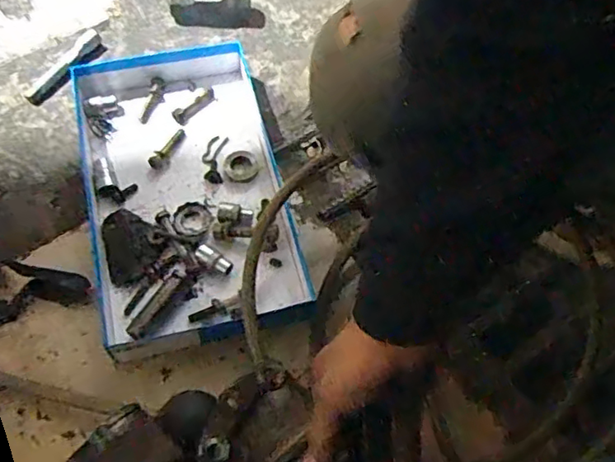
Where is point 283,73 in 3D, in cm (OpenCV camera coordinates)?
(-3.3, -21.3, 78.1)

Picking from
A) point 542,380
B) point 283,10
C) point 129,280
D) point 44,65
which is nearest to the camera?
point 542,380

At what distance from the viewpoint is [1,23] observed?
0.805 meters

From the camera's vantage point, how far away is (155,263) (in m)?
0.615

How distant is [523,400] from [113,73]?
59.0 centimetres

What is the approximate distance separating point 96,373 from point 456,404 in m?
0.342

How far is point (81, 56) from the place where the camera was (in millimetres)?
764

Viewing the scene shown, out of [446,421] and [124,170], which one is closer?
[446,421]

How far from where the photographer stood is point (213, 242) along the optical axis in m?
0.627

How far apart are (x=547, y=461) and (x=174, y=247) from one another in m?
0.410

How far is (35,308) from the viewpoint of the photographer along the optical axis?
588mm

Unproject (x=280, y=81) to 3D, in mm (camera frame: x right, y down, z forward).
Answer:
(-36, -200, 772)

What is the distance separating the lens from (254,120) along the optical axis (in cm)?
72.7

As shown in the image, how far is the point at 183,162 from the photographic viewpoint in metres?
0.684

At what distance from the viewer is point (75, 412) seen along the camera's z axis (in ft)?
1.780

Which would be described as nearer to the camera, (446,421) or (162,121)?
(446,421)

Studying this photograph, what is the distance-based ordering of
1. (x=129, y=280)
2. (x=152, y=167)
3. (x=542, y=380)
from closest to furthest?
(x=542, y=380), (x=129, y=280), (x=152, y=167)

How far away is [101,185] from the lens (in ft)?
2.139

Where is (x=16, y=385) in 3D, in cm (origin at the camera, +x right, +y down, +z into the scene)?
(-27.7, 14.8, 55.0)

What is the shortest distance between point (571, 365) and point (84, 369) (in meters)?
0.451

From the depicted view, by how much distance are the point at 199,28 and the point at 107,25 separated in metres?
0.130

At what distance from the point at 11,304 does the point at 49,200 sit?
12.7cm
